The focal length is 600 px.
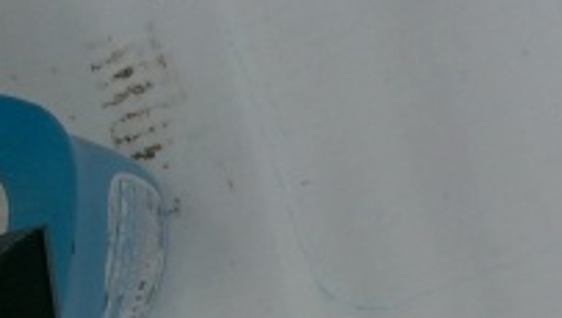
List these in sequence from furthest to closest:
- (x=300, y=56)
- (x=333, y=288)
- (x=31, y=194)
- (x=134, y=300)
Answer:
(x=300, y=56) > (x=333, y=288) > (x=134, y=300) > (x=31, y=194)

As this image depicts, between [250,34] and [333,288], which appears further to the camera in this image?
[250,34]

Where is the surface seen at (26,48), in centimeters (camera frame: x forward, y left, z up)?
(32.7, 13.8, 5.9)

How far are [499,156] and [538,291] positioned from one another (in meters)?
0.074

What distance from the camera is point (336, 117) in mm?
325

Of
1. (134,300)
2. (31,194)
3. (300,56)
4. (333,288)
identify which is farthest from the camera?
(300,56)

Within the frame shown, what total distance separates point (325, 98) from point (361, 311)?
0.375 ft

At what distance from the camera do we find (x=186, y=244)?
31.1 centimetres

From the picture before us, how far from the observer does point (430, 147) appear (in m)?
0.324

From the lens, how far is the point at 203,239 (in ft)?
1.022

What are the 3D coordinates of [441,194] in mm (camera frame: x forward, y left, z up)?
(320, -85, -19)

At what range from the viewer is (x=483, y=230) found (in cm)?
31.7

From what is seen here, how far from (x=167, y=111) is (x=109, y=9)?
66 mm

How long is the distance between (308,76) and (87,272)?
18.7 cm

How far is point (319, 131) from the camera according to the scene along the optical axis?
1.062 feet

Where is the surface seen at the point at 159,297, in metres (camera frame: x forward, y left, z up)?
(0.305, 0.063, -0.072)

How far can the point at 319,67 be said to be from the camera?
33.0 centimetres

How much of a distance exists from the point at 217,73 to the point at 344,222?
4.13 inches

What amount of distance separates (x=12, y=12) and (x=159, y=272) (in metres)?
0.165

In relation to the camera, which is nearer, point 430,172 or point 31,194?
point 31,194

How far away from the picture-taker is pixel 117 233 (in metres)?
0.208

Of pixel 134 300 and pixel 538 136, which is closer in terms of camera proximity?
pixel 134 300

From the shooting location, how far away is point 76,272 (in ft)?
0.531
